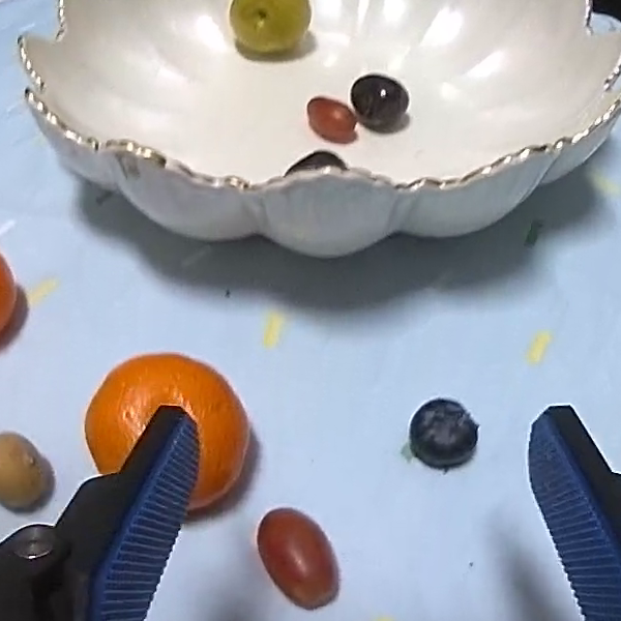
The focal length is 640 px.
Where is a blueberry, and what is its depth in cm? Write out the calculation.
Pixel: (444, 434)
Edges: (435, 468), (452, 399)
Apparent size = √((452 - 435)² + (468 - 399)²) = 71 px
Actual size ≈ 2.2 cm
Distance = focal length · actual size / apparent size = 640 · 2.2 / 71 = 19.8 cm
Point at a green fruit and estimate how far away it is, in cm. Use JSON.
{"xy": [268, 11], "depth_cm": 34.3}
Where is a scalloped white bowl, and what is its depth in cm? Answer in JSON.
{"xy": [325, 213], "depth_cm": 19.5}
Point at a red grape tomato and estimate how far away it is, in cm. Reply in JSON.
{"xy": [296, 558], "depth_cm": 15.2}
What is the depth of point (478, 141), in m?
0.310
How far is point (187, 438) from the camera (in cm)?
10.8
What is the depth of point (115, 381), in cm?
16.8
